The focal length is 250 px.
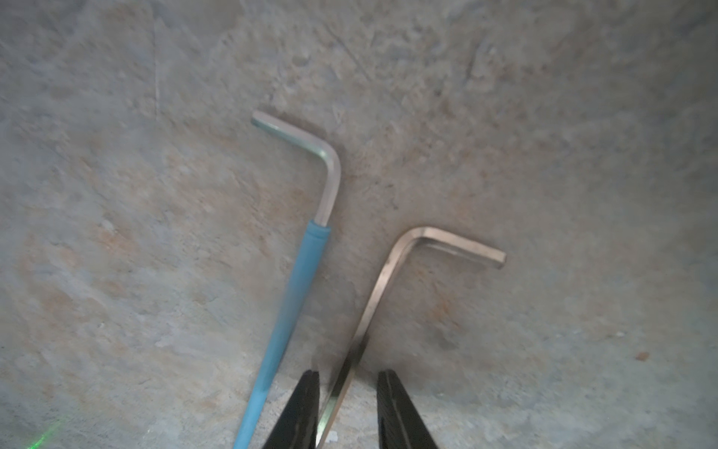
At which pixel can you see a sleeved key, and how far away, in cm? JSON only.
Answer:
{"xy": [289, 304], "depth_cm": 8.4}

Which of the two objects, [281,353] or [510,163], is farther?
[281,353]

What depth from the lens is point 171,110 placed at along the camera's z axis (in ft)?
0.24

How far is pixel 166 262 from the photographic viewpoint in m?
0.09

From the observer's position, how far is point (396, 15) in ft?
0.20

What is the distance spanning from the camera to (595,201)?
0.227 feet

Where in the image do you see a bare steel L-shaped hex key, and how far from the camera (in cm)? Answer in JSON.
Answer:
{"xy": [388, 272], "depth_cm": 8.1}

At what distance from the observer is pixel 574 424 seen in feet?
0.31

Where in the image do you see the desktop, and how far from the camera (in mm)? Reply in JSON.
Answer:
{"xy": [155, 194], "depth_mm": 81}

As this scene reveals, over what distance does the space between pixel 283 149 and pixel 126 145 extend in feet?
0.16

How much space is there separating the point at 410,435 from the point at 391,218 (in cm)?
5.3

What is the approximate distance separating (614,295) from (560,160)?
4.5 cm

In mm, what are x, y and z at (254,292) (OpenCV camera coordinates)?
(-34, 19, 89)

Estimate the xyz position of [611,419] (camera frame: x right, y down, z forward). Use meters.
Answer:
(0.096, 0.063, 0.092)

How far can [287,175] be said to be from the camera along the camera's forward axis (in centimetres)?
7.5

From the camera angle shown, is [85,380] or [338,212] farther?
[85,380]

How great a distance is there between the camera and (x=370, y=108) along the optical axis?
2.63 inches

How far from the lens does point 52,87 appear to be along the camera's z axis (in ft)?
0.24

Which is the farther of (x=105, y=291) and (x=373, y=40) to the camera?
(x=105, y=291)
